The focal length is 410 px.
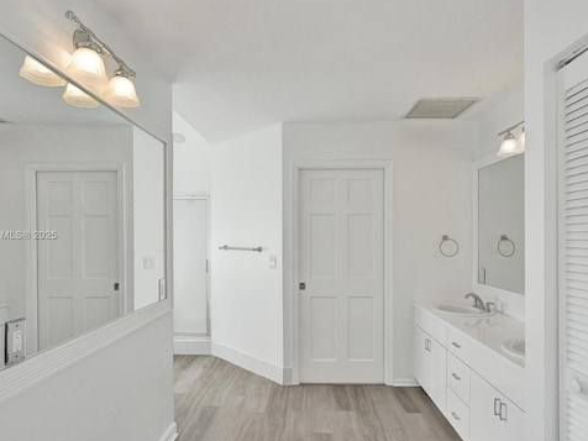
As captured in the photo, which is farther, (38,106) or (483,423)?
(483,423)

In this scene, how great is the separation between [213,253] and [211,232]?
0.24 meters

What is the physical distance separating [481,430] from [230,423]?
68.1 inches

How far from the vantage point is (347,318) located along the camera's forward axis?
3.85 m

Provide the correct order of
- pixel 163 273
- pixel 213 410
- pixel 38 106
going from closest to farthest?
pixel 38 106, pixel 163 273, pixel 213 410

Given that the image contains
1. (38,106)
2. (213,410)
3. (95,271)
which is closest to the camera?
(38,106)

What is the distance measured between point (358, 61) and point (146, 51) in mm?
1235

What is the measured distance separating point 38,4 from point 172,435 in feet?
8.26

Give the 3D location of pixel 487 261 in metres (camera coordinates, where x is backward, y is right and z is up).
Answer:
(-3.43, 1.63, -0.35)

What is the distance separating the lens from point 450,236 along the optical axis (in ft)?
12.4

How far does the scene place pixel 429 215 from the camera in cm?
380

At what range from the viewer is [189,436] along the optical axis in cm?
278

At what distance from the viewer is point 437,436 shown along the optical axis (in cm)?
279

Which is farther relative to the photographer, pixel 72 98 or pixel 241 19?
pixel 241 19

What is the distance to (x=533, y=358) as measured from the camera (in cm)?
161

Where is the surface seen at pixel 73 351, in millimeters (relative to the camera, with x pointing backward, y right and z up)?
(-1589, -868, -517)

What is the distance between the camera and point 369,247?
3.86m

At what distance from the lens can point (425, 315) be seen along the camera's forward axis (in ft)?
11.3

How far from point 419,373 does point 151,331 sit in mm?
2382

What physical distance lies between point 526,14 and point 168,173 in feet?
6.98

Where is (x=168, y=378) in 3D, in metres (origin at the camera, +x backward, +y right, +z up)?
(-2.69, -0.84, -1.06)

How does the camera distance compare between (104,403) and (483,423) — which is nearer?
(104,403)

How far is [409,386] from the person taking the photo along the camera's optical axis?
3.71 m
